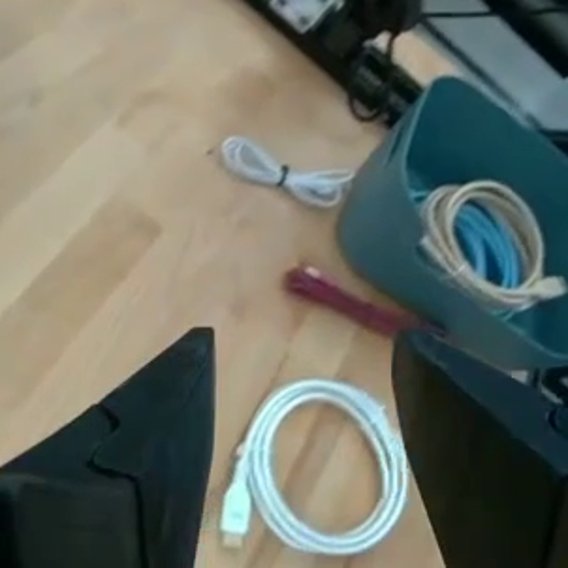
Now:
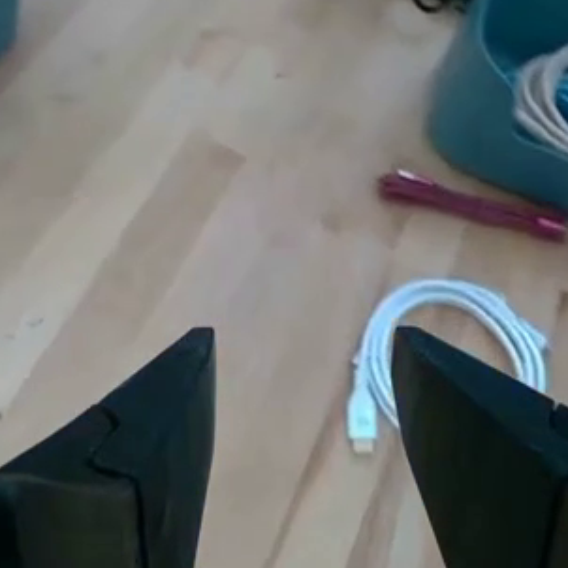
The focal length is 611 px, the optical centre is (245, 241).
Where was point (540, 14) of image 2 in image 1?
[451, 146]
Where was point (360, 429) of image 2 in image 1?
[232, 523]
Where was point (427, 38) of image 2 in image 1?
[354, 143]
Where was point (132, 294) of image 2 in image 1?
[25, 354]
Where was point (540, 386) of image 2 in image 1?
[401, 497]
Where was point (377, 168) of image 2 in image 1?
[286, 261]
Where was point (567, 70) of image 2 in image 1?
[468, 203]
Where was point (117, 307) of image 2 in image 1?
[6, 366]
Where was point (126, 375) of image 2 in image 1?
[3, 441]
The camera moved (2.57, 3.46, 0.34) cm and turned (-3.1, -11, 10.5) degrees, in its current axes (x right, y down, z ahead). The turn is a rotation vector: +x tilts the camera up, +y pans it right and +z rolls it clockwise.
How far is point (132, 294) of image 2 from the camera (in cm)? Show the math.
Same point in image 1: (25, 354)
Lens distortion: small
Without the rotation = (25, 354) rotated by (3.1, 11, -10.5) degrees = (171, 342)
Parallax in y = 342 - 294 = 48 px
Pixels from centre = 342 - 241 = 101 px
Depth = (focal length · move down - pixels from centre · move ahead) / parallax = (611 · 3.46 - 101 · 0.34) / 48 = (2114.06 - 34.34) / 48 = 2079.72 / 48 = 43.3 cm
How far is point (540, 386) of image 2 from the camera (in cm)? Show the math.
Same point in image 1: (401, 497)
Lens distortion: small
Without the rotation = (401, 497) rotated by (3.1, 11, -10.5) degrees = (574, 432)
Parallax in y = 432 - 386 = 46 px
Pixels from centre = 432 - 241 = 191 px
Depth = (focal length · move down - pixels from centre · move ahead) / parallax = (611 · 3.46 - 191 · 0.34) / 46 = (2114.06 - 64.94) / 46 = 2049.12 / 46 = 44.5 cm
